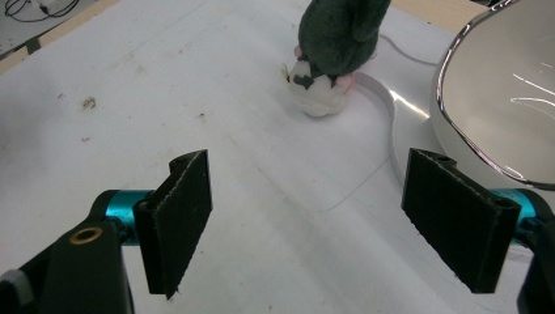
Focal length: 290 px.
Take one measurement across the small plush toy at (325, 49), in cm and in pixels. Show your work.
Physical size ≈ 5.3 cm
Endpoints: (298, 41), (364, 62)
Size in pixels = √((364 − 298)² + (62 − 41)²) = 69 px
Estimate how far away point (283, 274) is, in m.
0.208
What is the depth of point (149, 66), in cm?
35.3
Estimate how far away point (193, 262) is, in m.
0.222
